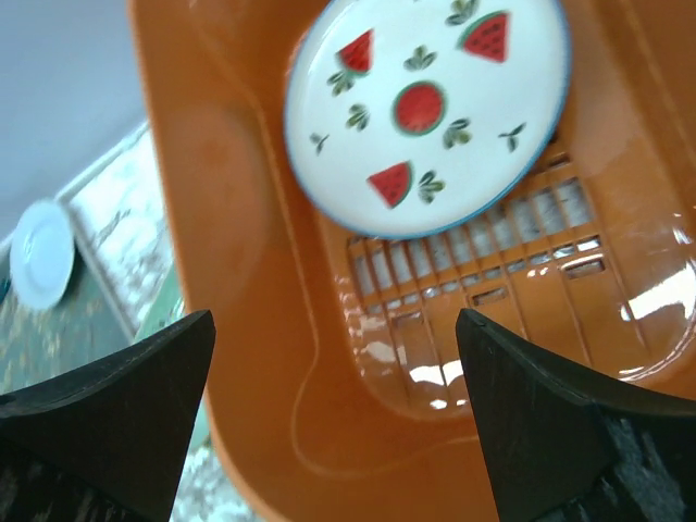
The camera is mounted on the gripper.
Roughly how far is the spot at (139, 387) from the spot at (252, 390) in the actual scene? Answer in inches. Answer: Measured in 3D, the distance from the spot at (139, 387) to the spot at (252, 390) is 6.4 inches.
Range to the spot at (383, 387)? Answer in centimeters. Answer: The camera is separated from the spot at (383, 387) by 33.4 centimeters.
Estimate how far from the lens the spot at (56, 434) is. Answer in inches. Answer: In camera coordinates, the spot at (56, 434) has a depth of 2.8 inches.
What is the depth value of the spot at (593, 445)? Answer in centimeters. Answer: From the lens, the spot at (593, 445) is about 6.5 centimeters away.
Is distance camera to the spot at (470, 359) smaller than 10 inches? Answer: Yes
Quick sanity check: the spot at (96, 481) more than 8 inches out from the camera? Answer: No
